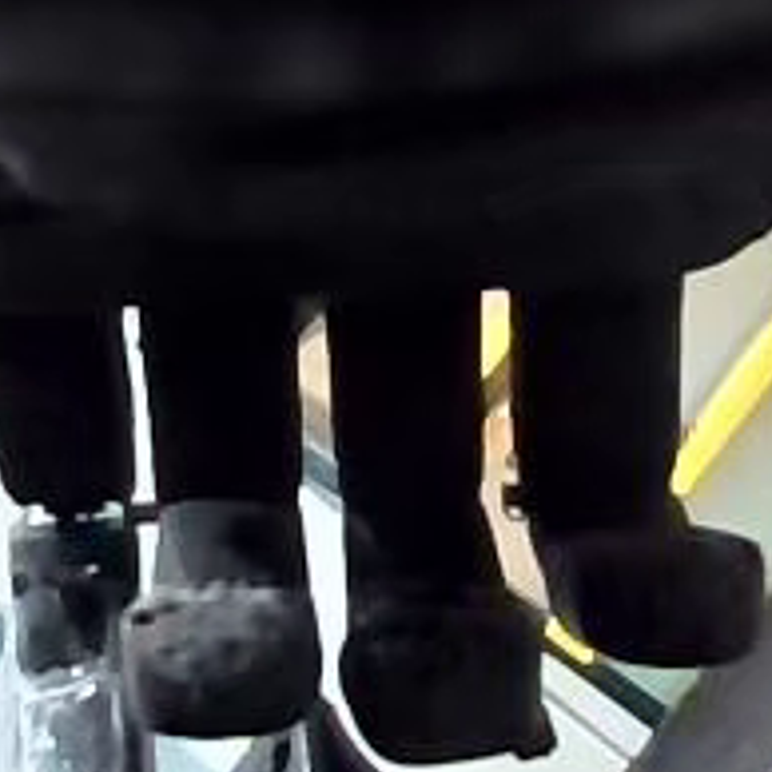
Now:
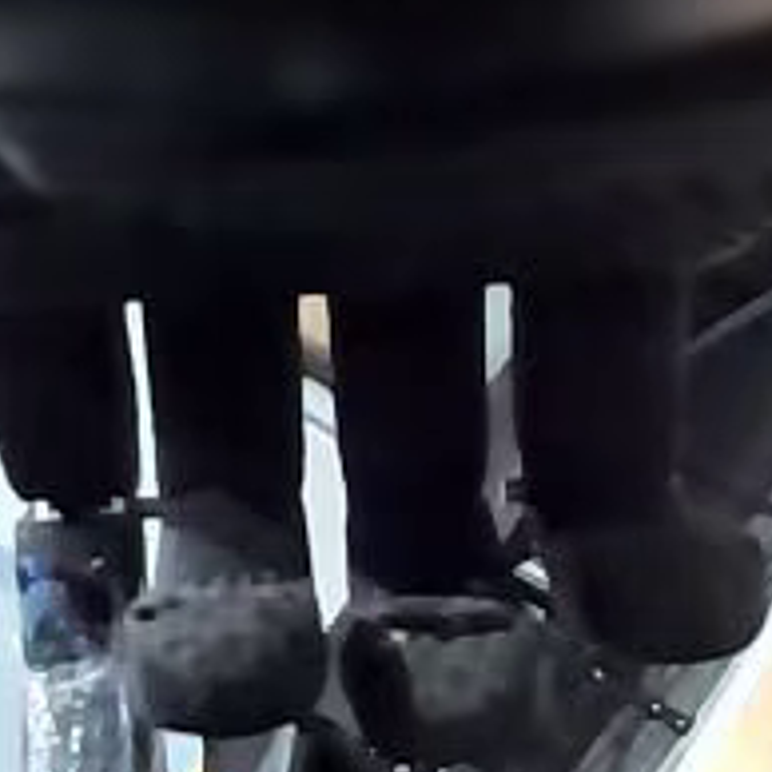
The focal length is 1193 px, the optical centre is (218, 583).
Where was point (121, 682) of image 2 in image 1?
moved
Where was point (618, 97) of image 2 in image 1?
on the gripper
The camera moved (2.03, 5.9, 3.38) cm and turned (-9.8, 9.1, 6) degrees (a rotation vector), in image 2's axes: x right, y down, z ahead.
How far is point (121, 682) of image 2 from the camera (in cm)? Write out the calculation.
In image 1: it moved, so can't triangulate
Estimated depth ≈ 10.3 cm
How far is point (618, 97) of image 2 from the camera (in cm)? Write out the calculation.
In image 1: it moves with the camera, so can't triangulate
Estimated depth ≈ 5.4 cm
